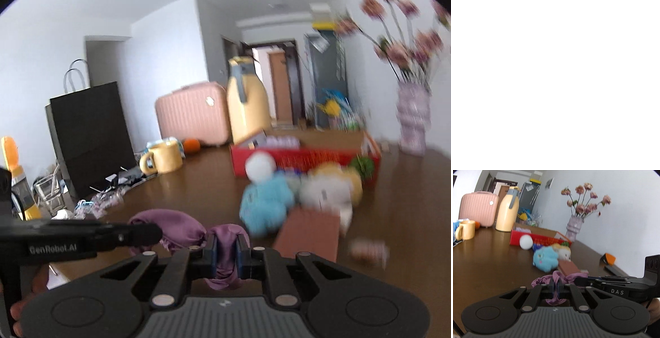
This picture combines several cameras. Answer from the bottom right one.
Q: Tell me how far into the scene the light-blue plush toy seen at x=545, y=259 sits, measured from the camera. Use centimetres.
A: 31.5 cm
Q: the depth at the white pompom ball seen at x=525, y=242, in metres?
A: 0.405 m
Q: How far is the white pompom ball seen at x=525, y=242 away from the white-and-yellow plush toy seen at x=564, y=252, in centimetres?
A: 17.0 cm
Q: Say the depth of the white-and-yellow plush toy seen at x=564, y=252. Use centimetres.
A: 38.6 cm
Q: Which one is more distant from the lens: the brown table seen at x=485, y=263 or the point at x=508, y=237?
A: the point at x=508, y=237
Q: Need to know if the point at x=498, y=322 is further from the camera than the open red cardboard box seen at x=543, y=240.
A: no
